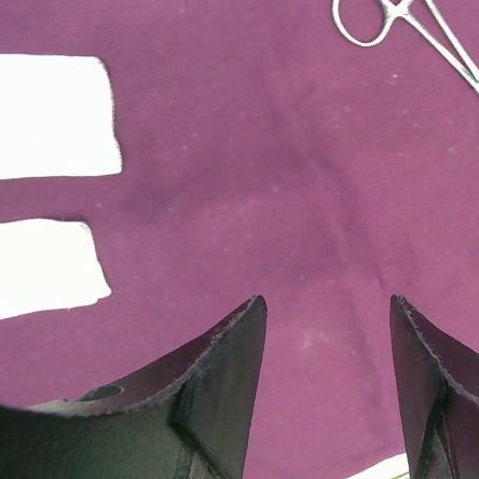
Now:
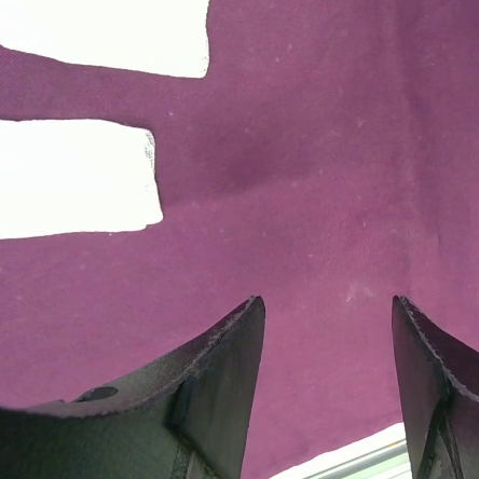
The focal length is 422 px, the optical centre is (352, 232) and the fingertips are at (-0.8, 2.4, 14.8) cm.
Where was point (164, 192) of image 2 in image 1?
[108, 270]
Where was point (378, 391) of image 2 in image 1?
[358, 428]
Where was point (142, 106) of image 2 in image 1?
[73, 202]
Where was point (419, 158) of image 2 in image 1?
[341, 212]
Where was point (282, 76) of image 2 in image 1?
[193, 159]
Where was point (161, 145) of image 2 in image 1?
[96, 232]
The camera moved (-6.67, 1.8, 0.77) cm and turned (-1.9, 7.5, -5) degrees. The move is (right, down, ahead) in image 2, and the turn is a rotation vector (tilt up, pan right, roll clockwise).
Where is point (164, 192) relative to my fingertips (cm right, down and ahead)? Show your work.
In image 1: (108, 270)
Lens distortion: small
With the camera's turn undone = (108, 270) rotated by (1.9, -7.5, 5) degrees = (26, 233)
Disparity in x = 26 − 164 = -138 px
Pixels from centre = 26 − 352 = -326 px
Depth = (focal length × move right − pixels from centre × move ahead) ÷ disparity = (422 × (-6.67) − (-326) × 0.77) ÷ (-138) = (-2814.74 − (-251.02)) ÷ (-138) = -2563.72 ÷ (-138) = 18.6 cm
Right of the camera = (x − centre x) × depth ÷ focal length = (164 − 352) × 18.6 ÷ 422 = -8.3 cm
Down from the camera = (y − centre y) × depth ÷ focal length = (192 − 232) × 18.6 ÷ 422 = -1.8 cm
From the fingertips = (right, down, depth) − fingertips = (-8.3, -1.8, 18.6) − (-0.8, 2.4, 14.8) = (-7.5, -4.2, 3.8) cm
Between the fingers? no
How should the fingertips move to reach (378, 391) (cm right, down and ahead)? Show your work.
In image 1: (358, 428)
Lens distortion: small
With the camera's turn undone = (358, 428) rotated by (1.9, -7.5, 5) degrees = (286, 410)
Disparity in x = 286 − 378 = -92 px
Pixels from centre = 286 − 352 = -66 px
Depth = (focal length × move right − pixels from centre × move ahead) ÷ disparity = (422 × (-6.67) − (-66) × 0.77) ÷ (-92) = (-2814.74 − (-50.82)) ÷ (-92) = -2763.92 ÷ (-92) = 30.0 cm
Right of the camera = (x − centre x) × depth ÷ focal length = (378 − 352) × 30.0 ÷ 422 = 1.8 cm
Down from the camera = (y − centre y) × depth ÷ focal length = (391 − 232) × 30.0 ÷ 422 = 11.3 cm
From the fingertips = (right, down, depth) − fingertips = (1.8, 11.3, 30.0) − (-0.8, 2.4, 14.8) = (2.6, 8.9, 15.2) cm
Between the fingers? no
